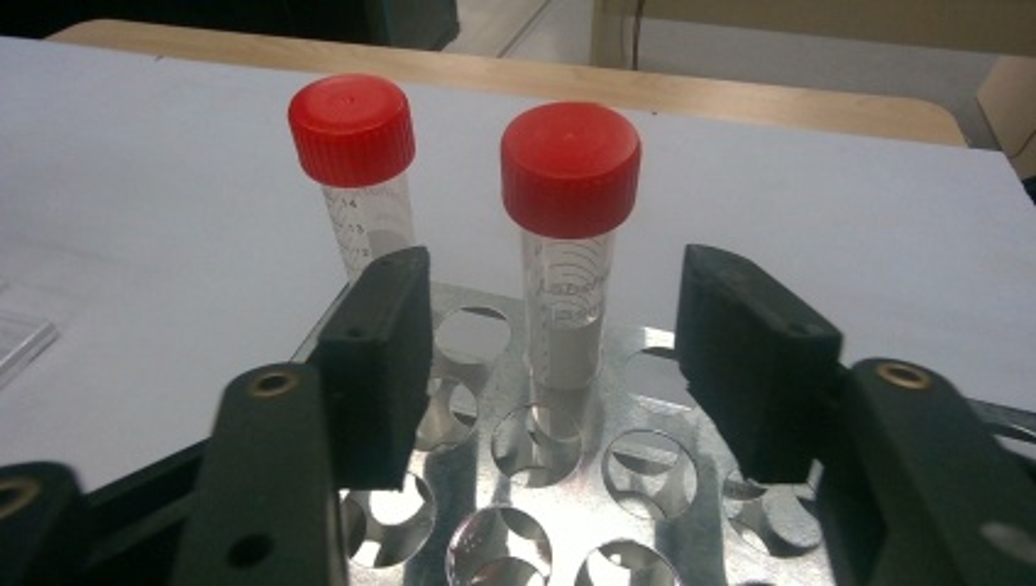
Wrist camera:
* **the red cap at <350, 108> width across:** 2.0 cm
